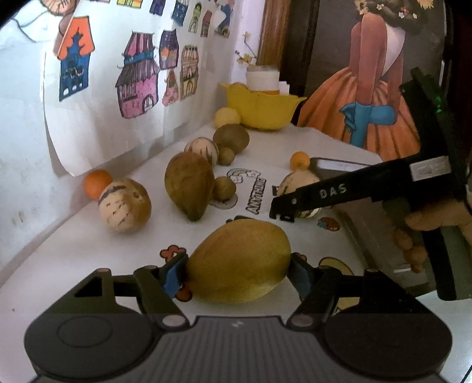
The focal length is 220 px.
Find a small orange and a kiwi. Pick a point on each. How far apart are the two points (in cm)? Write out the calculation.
Small orange: pixel (97, 180), depth ≈ 19.7 cm
Kiwi: pixel (232, 136), depth ≈ 35.0 cm
Gap in the image plane ≈ 16.4 cm
Depth gap = 35.0 - 19.7 = 15.3 cm
Straight-line distance = sqrt(gap in the image plane^2 + depth gap^2) = sqrt(16.4^2 + 15.3^2) = 22.4 cm
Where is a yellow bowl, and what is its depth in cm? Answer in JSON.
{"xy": [261, 110], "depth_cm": 47.4}
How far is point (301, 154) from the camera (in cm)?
34.4
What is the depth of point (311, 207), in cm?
16.1
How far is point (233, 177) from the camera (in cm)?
30.4
